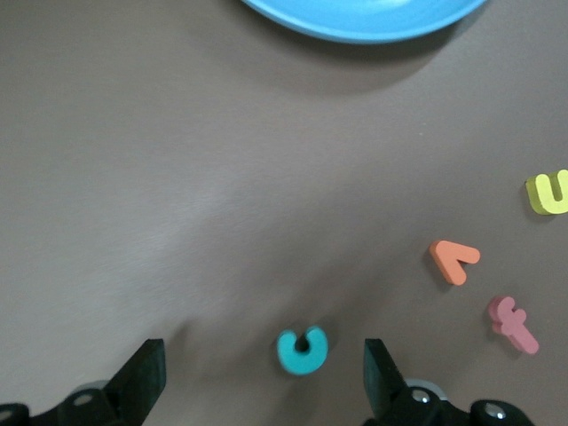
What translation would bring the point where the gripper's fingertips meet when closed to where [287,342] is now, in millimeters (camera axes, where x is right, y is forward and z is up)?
(11, 8, -1)

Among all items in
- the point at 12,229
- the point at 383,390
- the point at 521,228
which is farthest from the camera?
the point at 521,228

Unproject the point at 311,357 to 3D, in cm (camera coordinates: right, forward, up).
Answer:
(1.3, 17.2, -7.1)

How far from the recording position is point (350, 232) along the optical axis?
0.616ft

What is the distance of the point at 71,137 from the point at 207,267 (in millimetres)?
98

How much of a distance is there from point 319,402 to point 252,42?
198 millimetres

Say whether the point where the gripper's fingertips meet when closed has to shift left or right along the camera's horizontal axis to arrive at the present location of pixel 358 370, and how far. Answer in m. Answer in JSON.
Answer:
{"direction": "right", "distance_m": 0.048}

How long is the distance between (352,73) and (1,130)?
18.9 cm

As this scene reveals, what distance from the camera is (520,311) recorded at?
0.188 metres

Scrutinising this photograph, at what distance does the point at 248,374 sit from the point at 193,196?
0.096 metres

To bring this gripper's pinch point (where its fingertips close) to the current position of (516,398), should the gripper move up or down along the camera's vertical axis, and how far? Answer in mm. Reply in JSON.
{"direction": "down", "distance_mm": 38}

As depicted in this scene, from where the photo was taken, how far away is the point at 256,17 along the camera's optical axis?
7.63 inches

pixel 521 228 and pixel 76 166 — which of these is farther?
pixel 521 228

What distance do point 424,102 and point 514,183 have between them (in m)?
0.071

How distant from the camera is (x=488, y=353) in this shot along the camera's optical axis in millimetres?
189

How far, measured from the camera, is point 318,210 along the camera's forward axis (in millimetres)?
187

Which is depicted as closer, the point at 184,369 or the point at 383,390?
the point at 383,390

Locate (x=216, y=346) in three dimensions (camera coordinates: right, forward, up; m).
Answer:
(-0.036, 0.175, -0.066)

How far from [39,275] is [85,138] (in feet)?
0.240

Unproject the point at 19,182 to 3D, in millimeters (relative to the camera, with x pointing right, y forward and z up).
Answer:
(-135, 173, 18)

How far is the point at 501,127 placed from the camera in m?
0.203

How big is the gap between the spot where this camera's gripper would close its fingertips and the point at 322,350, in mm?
30

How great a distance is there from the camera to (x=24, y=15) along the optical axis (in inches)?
7.11

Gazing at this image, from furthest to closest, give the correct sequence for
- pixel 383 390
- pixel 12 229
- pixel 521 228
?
1. pixel 521 228
2. pixel 12 229
3. pixel 383 390

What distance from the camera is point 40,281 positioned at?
0.556 feet

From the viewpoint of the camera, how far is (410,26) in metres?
0.191
